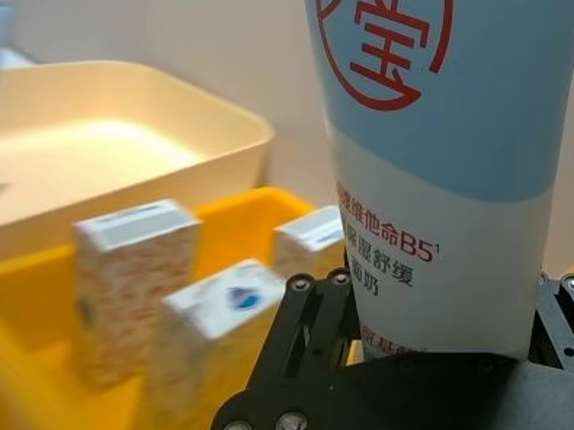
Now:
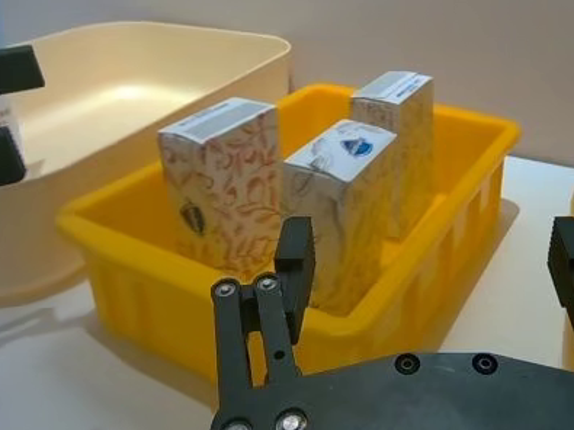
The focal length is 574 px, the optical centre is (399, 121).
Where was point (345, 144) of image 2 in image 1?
[233, 293]
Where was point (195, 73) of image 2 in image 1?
[187, 129]
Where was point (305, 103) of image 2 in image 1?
[251, 209]
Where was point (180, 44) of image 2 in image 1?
[179, 100]
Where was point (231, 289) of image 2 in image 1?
on the gripper
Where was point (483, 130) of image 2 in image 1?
hidden
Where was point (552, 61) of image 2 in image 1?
hidden
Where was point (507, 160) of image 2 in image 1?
hidden
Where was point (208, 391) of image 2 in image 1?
out of view
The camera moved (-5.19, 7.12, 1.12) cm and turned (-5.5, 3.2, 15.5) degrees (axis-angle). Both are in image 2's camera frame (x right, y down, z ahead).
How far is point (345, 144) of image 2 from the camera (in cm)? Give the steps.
Same point in image 1: (233, 293)
Lens distortion: small
With the camera's turn undone = (233, 293) rotated by (5.5, -3.2, -15.5) degrees = (248, 279)
Disparity in y = 279 - 144 = 135 px
Pixels from centre = 279 - 121 = 158 px
Depth = (focal length * move down - pixels from centre * move ahead) / disparity = (574 * 7.12 - 158 * 1.12) / 135 = (4086.88 - 176.96) / 135 = 3909.92 / 135 = 29.0 cm
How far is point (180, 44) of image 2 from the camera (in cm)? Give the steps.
Same point in image 1: (179, 100)
Lens distortion: small
With the camera's turn undone = (179, 100) rotated by (5.5, -3.2, -15.5) degrees = (136, 110)
Disparity in y = 110 - 44 = 66 px
Pixels from centre = 110 - 121 = -11 px
Depth = (focal length * move down - pixels from centre * move ahead) / disparity = (574 * 7.12 - (-11) * 1.12) / 66 = (4086.88 - (-12.32)) / 66 = 4099.2 / 66 = 62.1 cm
